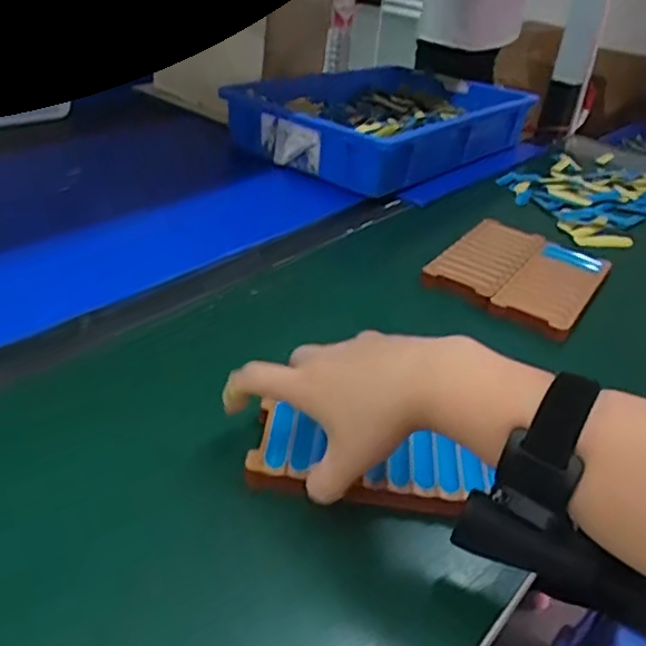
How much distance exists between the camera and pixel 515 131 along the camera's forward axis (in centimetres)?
97.3

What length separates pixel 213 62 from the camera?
1.010 meters

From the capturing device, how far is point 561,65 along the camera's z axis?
3.374ft

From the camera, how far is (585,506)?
1.004ft

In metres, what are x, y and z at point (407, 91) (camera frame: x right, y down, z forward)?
(0.136, -0.375, 1.058)

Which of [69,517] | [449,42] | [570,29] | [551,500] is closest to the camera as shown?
[551,500]

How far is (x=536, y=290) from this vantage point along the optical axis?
61.6 centimetres

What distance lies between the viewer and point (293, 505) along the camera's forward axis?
41.6cm

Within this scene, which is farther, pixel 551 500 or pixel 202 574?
pixel 202 574

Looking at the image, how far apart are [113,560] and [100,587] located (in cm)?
1.6

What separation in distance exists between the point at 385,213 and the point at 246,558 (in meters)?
0.465

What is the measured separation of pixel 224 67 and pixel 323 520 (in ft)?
2.605

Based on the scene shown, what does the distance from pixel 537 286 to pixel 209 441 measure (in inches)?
13.90

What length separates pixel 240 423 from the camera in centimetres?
44.0

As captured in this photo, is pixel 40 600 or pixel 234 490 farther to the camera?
pixel 234 490

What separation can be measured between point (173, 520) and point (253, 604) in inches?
2.79

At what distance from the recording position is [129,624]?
1.247 ft

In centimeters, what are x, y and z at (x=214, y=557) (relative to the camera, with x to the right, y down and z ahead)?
(-6.7, 14.6, 40.5)

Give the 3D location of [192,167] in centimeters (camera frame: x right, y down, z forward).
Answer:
(-16.2, -19.2, 80.6)

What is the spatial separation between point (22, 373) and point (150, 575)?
167 mm

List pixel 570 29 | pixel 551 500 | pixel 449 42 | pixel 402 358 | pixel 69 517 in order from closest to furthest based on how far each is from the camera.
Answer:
pixel 551 500 → pixel 402 358 → pixel 69 517 → pixel 570 29 → pixel 449 42

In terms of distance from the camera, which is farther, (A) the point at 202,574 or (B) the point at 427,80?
(B) the point at 427,80

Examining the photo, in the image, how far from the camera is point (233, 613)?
393 millimetres
